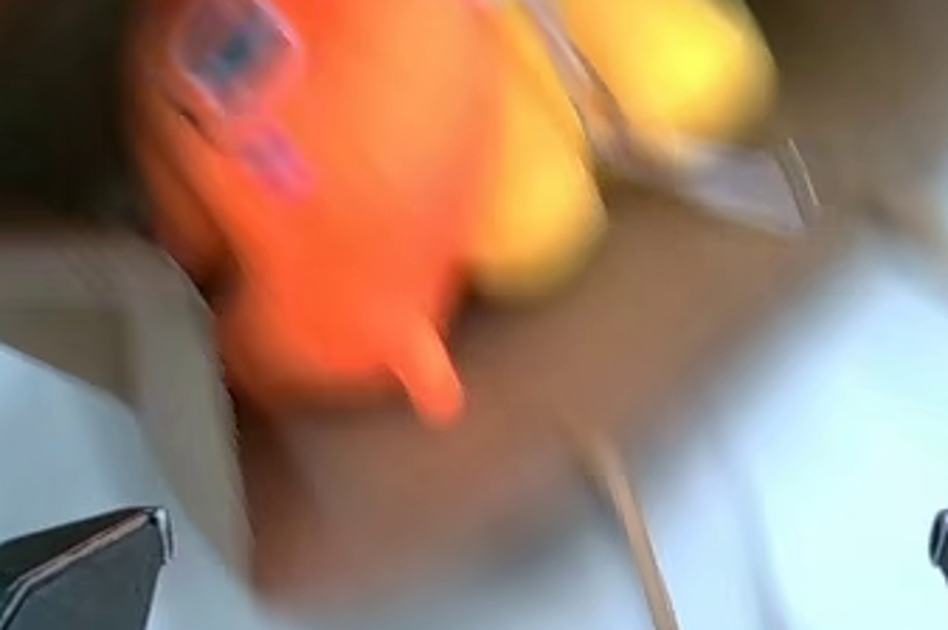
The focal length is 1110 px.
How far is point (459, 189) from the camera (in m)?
0.200
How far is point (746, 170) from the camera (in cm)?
22.1
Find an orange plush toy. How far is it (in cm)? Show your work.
Position in the image: (316, 57)
Edges: (139, 157), (494, 151)
Size in the image = sqrt((494 - 139)^2 + (157 - 151)^2) = 355 px
Actual size ≈ 6.3 cm
Distance = focal length * actual size / size in the image = 1110 * 6.3 / 355 = 19.7 cm
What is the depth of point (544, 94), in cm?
20.7
